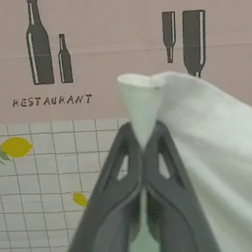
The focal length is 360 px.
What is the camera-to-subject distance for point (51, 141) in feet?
2.658

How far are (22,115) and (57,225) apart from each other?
292 millimetres

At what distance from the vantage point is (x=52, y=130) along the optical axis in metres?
0.801

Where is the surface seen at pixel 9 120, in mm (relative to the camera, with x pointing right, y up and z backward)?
(-259, 14, -795)

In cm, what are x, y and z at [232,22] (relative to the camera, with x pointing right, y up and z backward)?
(21.4, 21.0, -71.0)

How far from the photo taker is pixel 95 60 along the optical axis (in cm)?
74.2

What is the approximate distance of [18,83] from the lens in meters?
0.764

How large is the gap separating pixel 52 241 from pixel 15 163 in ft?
0.740

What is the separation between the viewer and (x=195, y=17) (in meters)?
0.708

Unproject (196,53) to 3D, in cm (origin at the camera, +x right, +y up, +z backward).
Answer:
(14.5, 15.2, -73.3)

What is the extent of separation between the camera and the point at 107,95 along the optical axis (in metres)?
0.765

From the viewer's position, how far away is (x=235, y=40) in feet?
2.368

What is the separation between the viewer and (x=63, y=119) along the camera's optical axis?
0.790m

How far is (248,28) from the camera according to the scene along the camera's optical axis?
71.4cm
